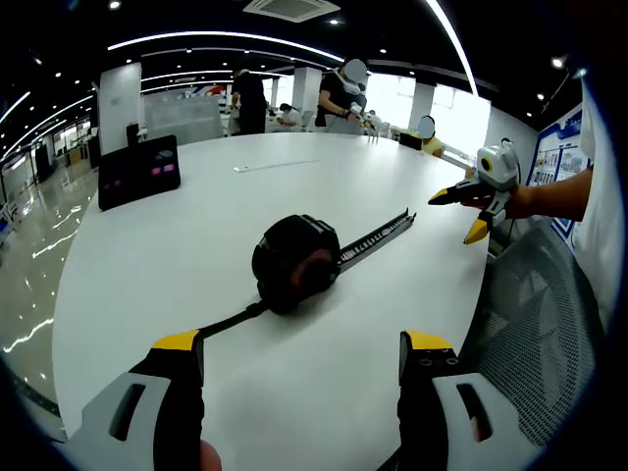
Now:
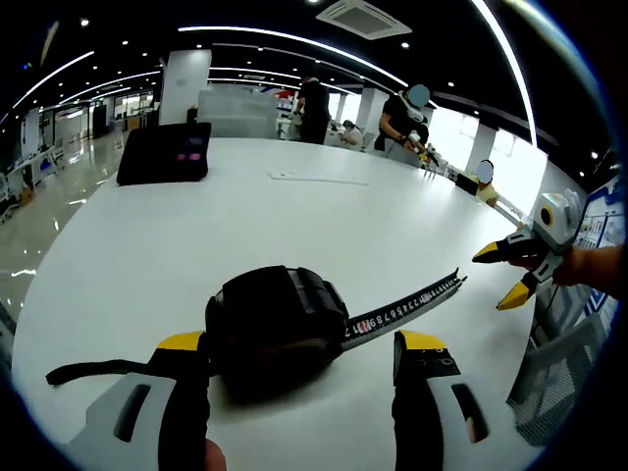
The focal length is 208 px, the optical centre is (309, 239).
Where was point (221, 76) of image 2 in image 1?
[153, 85]
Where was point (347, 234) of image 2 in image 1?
[315, 201]
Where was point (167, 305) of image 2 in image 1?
[201, 283]
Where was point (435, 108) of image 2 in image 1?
[369, 75]
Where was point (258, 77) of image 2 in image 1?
[189, 78]
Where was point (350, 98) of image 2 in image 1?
[283, 81]
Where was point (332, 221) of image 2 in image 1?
[300, 194]
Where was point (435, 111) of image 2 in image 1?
[369, 78]
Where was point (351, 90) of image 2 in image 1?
[283, 73]
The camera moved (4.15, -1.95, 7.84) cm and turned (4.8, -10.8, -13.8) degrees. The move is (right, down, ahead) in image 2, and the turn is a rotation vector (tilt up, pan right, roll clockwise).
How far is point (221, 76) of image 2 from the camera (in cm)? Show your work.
In image 1: (153, 85)
Lens distortion: too large to triangulate
Depth by eye ≈ 447.0 cm
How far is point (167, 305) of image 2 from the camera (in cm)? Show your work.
In image 1: (201, 283)
Lens distortion: too large to triangulate
Depth by eye ≈ 16.1 cm
